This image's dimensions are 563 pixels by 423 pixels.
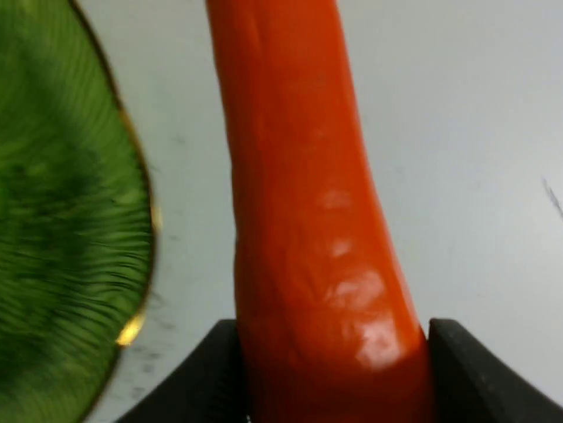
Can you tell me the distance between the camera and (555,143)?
24.7cm

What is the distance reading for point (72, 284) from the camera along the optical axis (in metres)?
0.25

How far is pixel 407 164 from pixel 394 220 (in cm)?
2.7

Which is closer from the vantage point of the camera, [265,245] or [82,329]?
[265,245]

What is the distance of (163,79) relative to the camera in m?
0.25

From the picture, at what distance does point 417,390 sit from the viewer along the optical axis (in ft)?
0.31

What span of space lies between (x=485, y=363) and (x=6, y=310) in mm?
231

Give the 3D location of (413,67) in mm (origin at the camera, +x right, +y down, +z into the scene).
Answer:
(61, -67, 244)

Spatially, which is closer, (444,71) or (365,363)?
(365,363)

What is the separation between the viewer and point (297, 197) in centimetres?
9.8

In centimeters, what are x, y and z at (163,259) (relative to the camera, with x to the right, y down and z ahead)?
(-5.5, 2.3, 25.6)

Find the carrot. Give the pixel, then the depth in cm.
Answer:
(308,206), 9.8 cm

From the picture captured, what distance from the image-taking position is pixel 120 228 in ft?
0.82

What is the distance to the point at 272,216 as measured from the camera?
98 mm

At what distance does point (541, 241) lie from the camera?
251mm

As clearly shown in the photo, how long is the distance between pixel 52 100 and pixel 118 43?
3.9cm

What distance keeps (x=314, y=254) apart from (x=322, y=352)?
17mm
